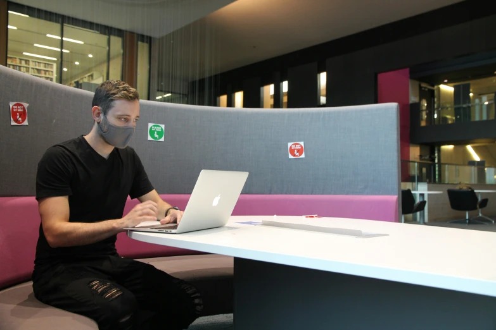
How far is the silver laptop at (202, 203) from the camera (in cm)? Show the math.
Endpoints: (127, 229), (248, 173)
Actual span ≈ 41.4 cm
Span in the image = √((248 - 127)² + (229 - 173)²) = 133 px
Focal length ≈ 400 px
Depth = focal length × actual span / span in the image = 400 × 41.4 / 133 = 124.5 cm
